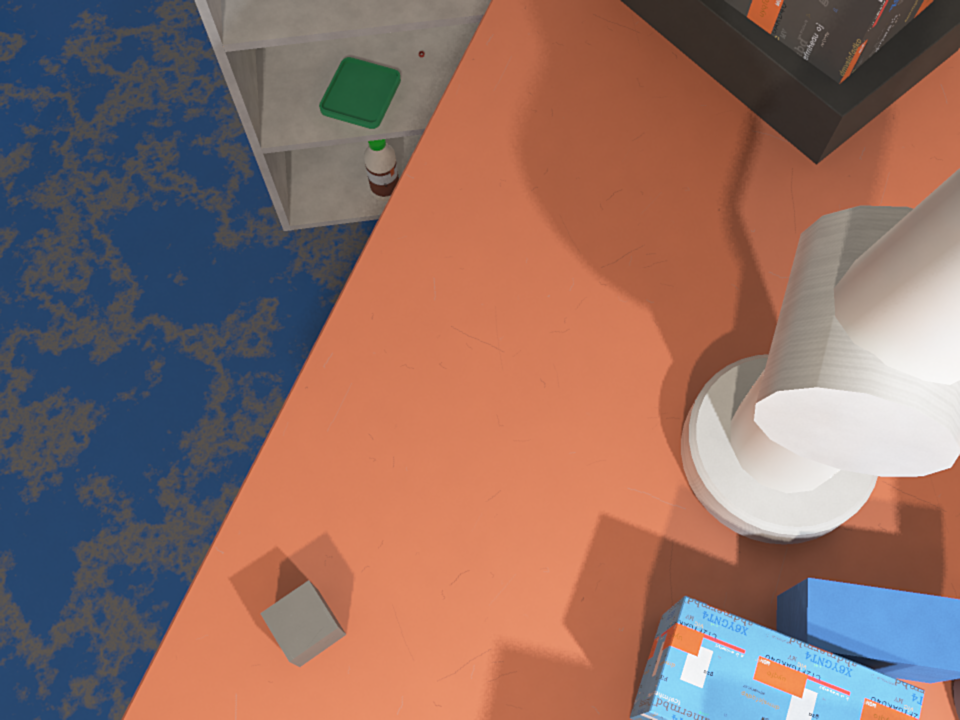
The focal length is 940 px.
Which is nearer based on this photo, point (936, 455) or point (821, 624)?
point (936, 455)

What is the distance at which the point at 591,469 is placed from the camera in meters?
0.626

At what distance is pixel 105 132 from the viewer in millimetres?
1819

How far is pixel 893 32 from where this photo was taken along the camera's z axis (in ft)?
2.245

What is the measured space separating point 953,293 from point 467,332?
364mm

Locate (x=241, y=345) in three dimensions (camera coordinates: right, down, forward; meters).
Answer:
(-0.417, -0.025, 1.636)

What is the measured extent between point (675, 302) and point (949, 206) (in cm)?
32.8

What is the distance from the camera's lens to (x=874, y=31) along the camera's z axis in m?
0.642

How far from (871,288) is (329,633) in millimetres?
354

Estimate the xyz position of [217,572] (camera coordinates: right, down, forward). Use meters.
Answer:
(-0.168, 0.136, 0.601)

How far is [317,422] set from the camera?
25.22 inches

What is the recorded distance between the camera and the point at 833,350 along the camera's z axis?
1.375 ft

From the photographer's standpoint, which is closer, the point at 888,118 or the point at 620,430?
the point at 620,430

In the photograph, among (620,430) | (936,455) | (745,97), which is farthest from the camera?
(745,97)

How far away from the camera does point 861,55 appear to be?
26.12 inches

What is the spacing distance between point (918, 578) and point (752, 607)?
109 mm

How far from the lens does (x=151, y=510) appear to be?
152.1cm
